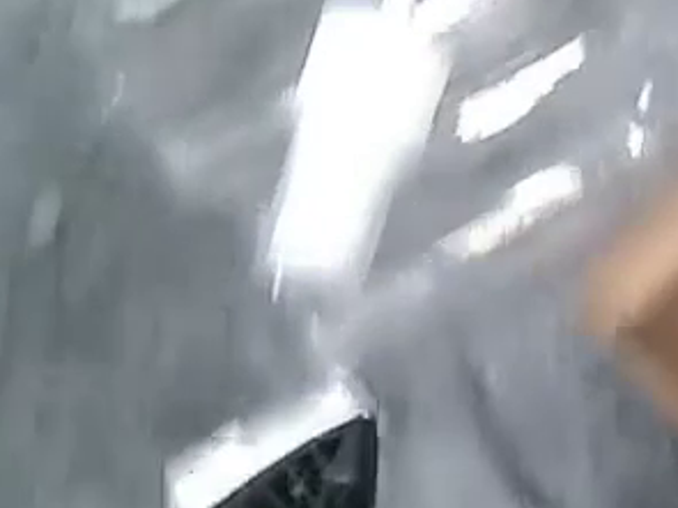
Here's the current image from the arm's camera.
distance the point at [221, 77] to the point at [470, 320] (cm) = 7.2
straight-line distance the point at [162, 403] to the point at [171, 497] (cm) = 2.0
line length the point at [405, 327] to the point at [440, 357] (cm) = 1.0
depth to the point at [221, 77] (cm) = 22.1
